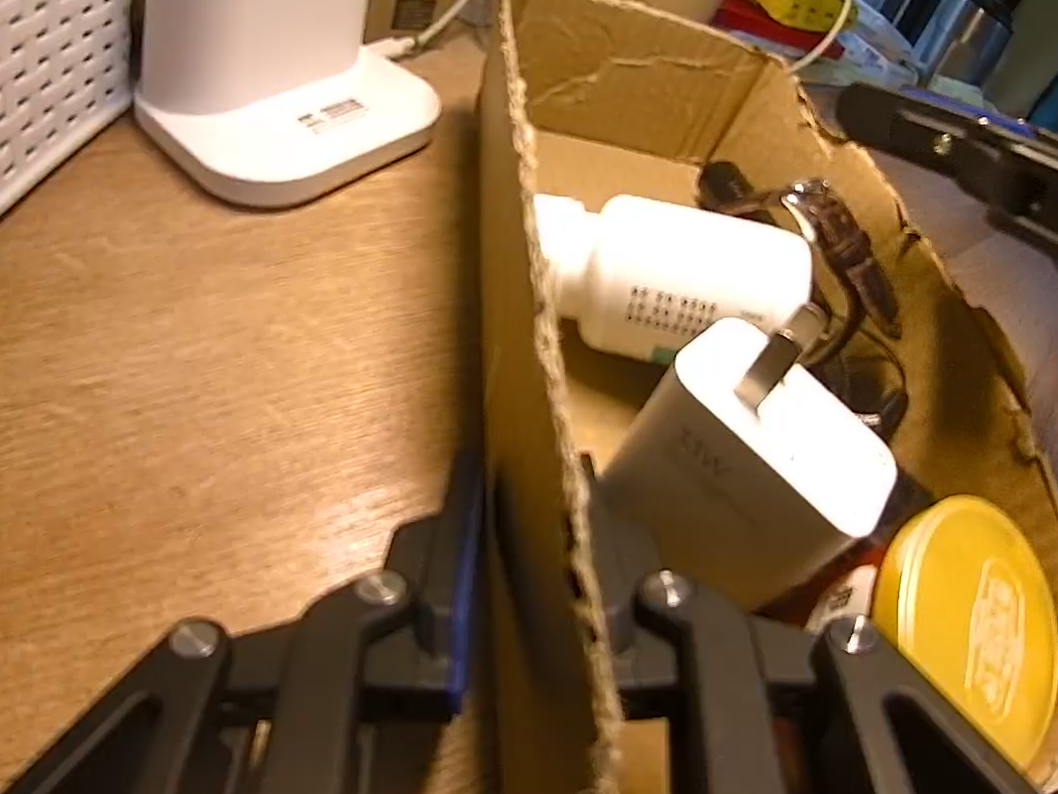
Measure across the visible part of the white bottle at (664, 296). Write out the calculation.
True size ≈ 4.1 cm
Edges: (654, 362), (680, 205)
Apparent size = √((680 - 654)² + (362 - 205)²) = 159 px
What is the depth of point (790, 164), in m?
0.214
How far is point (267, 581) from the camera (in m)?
0.112
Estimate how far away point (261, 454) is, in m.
0.130
